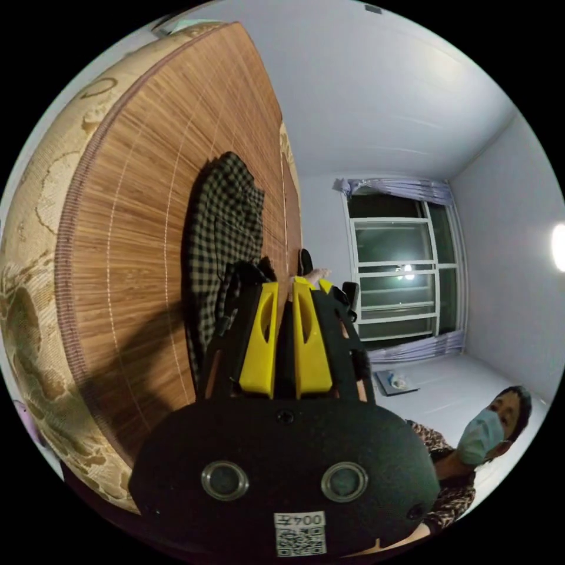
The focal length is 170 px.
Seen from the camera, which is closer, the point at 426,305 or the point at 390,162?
the point at 390,162

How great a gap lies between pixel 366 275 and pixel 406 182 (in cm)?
188.5

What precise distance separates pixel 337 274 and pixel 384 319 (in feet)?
3.689

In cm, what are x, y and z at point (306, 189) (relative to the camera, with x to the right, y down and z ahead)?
(35.7, -161.6, 246.3)

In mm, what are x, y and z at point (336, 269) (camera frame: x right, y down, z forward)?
(777, -263, 2391)

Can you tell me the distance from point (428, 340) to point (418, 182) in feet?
9.050

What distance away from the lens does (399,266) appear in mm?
2372

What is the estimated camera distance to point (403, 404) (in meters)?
1.397

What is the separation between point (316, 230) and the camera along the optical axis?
244.1 centimetres

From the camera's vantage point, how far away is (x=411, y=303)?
7.756ft

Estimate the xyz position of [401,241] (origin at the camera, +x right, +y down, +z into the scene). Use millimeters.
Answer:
(2016, -801, 2381)

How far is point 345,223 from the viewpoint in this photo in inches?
94.25

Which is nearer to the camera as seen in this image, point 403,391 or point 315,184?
point 403,391

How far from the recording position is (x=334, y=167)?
222.6 cm

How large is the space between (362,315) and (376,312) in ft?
0.841

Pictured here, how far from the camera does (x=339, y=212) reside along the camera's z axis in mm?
2408

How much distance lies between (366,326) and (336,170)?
2.664 meters

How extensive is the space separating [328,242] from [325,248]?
11.0 cm

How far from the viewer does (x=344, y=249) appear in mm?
2388

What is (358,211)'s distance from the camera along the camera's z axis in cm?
252.0
